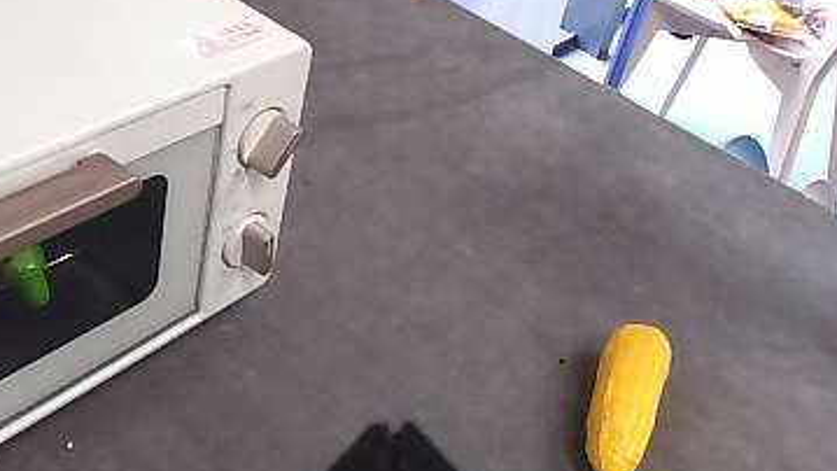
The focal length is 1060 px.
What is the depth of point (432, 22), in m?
1.098
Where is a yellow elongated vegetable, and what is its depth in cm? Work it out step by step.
Pixel: (630, 402)
Edges: (589, 394), (661, 412)
Size in pixels = √((661 - 589)² + (412 - 394)²) = 74 px
Real size ≈ 4.6 cm
Depth = focal length × real size / size in pixels = 1060 × 4.6 / 74 = 65.9 cm
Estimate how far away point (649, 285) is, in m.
0.824
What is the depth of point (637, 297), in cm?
81.0
